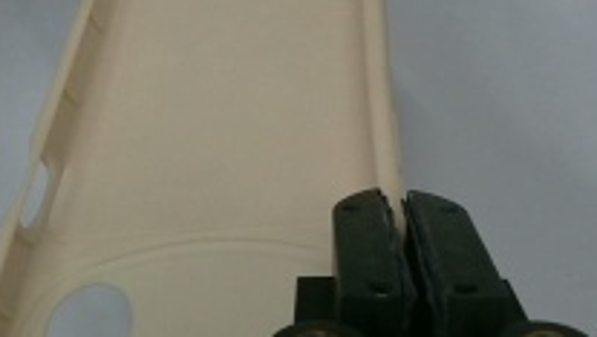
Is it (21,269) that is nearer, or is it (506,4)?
(21,269)

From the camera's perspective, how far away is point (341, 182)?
0.388 ft

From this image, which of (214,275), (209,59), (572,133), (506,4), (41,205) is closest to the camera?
(214,275)

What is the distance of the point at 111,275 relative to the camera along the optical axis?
0.122 m

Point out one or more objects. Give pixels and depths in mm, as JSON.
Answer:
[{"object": "case", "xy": [223, 119], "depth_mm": 143}]

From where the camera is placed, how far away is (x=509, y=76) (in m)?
0.207

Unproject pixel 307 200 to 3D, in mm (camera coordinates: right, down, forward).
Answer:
(2, 6, 119)

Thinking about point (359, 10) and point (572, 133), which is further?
point (572, 133)

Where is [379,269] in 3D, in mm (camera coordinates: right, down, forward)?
(10, 12, 76)

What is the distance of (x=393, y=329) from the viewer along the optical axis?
0.231 ft

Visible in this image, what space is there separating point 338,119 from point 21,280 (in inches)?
2.79

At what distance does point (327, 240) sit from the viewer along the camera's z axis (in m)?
0.110

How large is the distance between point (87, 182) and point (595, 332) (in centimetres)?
13.9

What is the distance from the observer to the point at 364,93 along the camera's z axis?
13.2 cm

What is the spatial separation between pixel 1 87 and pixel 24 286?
143 mm

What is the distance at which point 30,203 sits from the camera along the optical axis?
5.52 inches

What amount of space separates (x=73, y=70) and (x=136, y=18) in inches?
1.03

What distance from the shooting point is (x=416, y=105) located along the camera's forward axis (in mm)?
209
